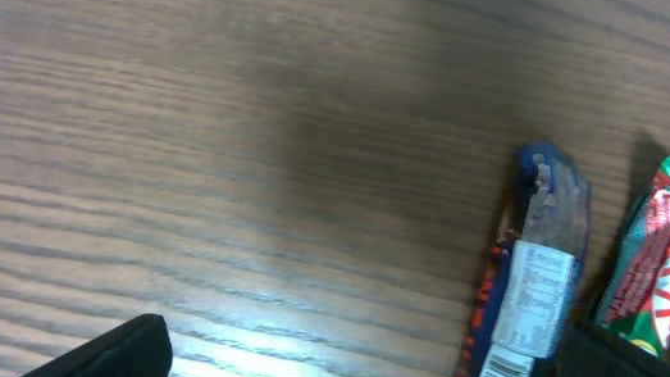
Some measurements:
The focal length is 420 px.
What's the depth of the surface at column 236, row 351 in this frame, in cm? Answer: 18.0 cm, roughly.
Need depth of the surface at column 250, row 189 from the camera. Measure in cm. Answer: The surface at column 250, row 189 sits about 18.7 cm away.
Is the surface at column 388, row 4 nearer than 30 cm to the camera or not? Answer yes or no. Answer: Yes
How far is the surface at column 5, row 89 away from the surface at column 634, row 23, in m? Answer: It's about 0.293 m.
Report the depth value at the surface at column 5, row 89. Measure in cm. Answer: About 19.3 cm.
